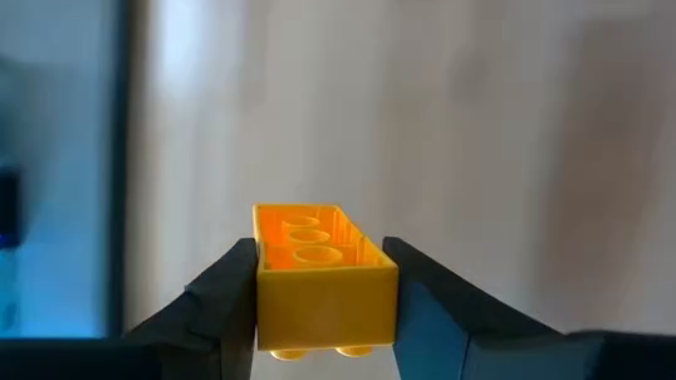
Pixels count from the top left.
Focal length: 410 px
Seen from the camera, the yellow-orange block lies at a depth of 0.085 metres.
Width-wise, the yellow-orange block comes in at 0.030 metres.
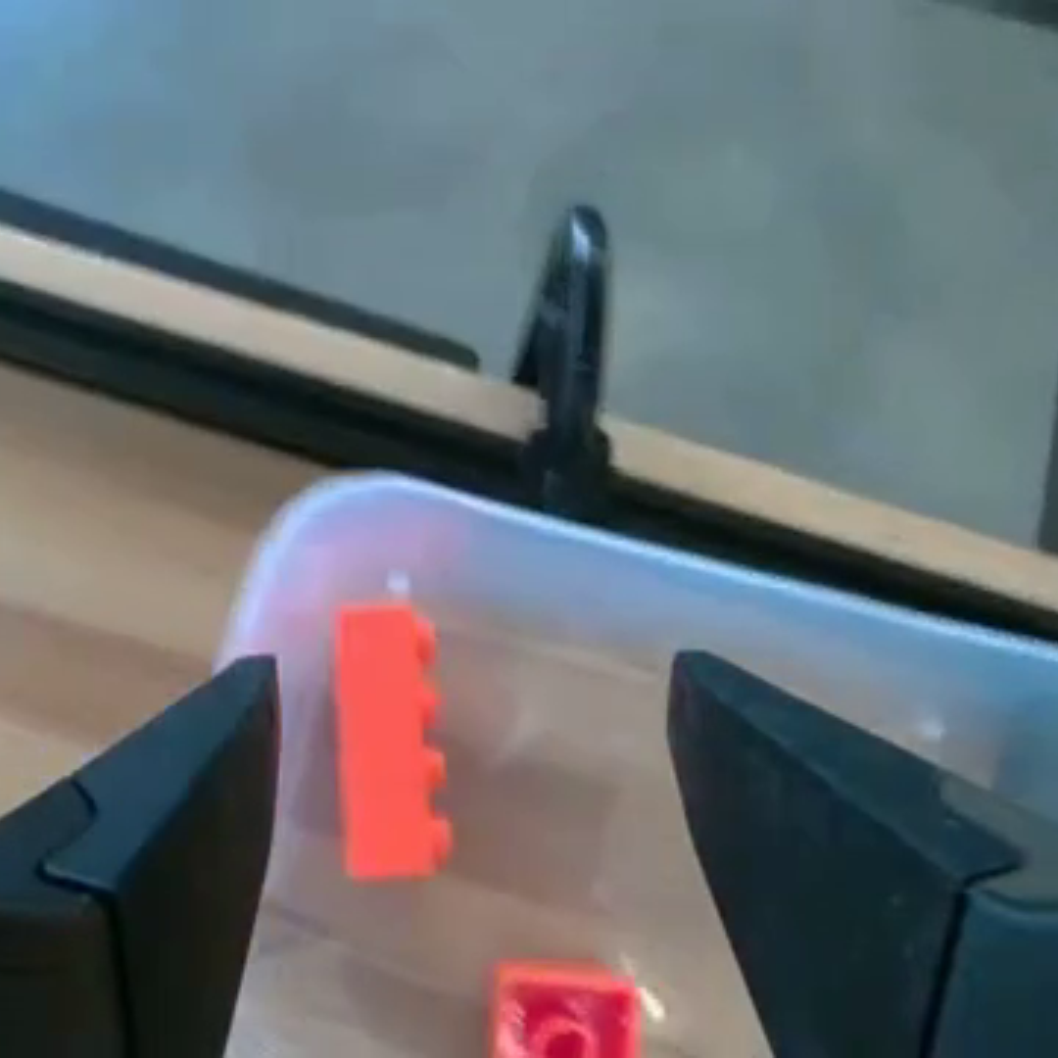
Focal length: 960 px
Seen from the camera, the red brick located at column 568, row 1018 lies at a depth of 0.217 metres.
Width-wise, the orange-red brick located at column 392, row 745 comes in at 0.022 metres.
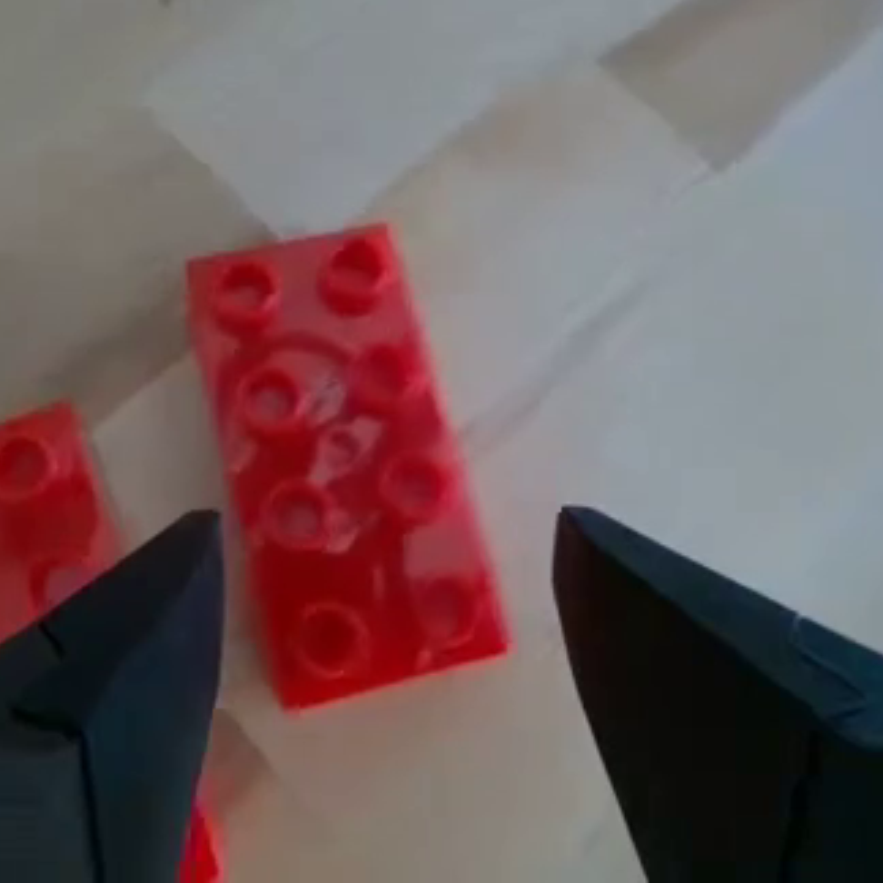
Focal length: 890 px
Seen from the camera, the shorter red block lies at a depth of 0.120 metres.
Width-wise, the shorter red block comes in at 0.031 metres.
